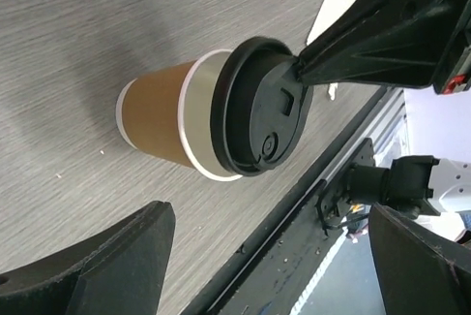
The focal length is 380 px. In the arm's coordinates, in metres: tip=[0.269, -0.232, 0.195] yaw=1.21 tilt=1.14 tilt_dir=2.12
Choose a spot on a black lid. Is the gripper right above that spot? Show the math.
Black lid: at (261, 103)
Where the gripper would land: (56, 175)
Gap right in the image ≈ 0.050 m
Gap up in the image ≈ 0.046 m
Image right, in the arm's axes = (cos(yaw), sin(yaw)) = (cos(1.21), sin(1.21)) = (0.353, 0.936)
Image up, in the arm's axes = (-sin(yaw), cos(yaw)) = (-0.936, 0.353)
Move = gap right * image right + gap up * image up = 0.050 * (0.353, 0.936) + 0.046 * (-0.936, 0.353) = (-0.025, 0.063) m
New position = tip + move = (0.269, -0.232) + (-0.025, 0.063) = (0.244, -0.169) m
Distance to move = sqrt((-0.025)^2 + 0.063^2) = 0.068 m
Lined up (within 0.02 m)? 0.068 >= 0.02, so no
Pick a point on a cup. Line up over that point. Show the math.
Cup: at (162, 106)
Where the gripper would land: (56, 175)
Gap right in the image ≈ 0.034 m
Gap up in the image ≈ 0.045 m
Image right, in the arm's axes = (cos(yaw), sin(yaw)) = (cos(1.21), sin(1.21)) = (0.353, 0.936)
Image up, in the arm's axes = (-sin(yaw), cos(yaw)) = (-0.936, 0.353)
Move = gap right * image right + gap up * image up = 0.034 * (0.353, 0.936) + 0.045 * (-0.936, 0.353) = (-0.030, 0.048) m
New position = tip + move = (0.269, -0.232) + (-0.030, 0.048) = (0.239, -0.184) m
Distance to move = sqrt((-0.030)^2 + 0.048^2) = 0.057 m
Lined up before the move (within 0.02 m)? 0.057 >= 0.02, so no
